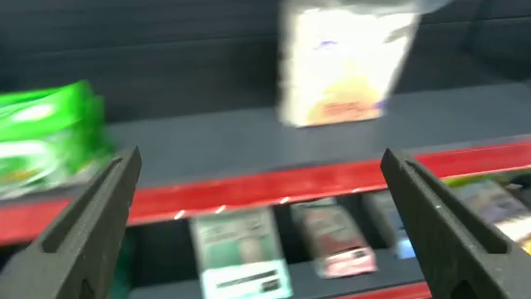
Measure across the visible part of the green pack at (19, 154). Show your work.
Actual size ≈ 11.3 cm
Endpoints: (11, 93), (25, 194)
Size in the image = √((25 - 11)² + (194 - 93)²) = 102 px
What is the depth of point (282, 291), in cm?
67.6
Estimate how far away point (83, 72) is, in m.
0.584
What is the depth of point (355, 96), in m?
0.421
